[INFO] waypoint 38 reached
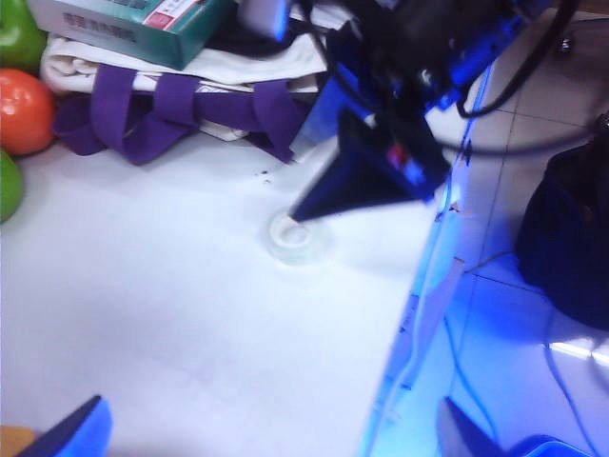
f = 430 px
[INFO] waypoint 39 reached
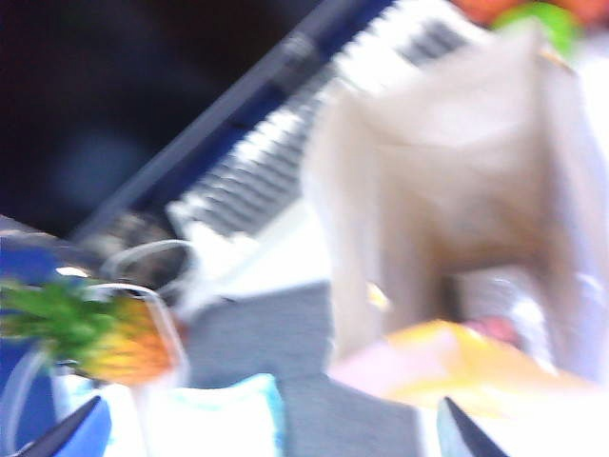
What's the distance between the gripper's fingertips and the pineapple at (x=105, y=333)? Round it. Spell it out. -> Forty-three centimetres.
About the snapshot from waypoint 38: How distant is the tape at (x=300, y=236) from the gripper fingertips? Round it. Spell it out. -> Twenty-six centimetres.
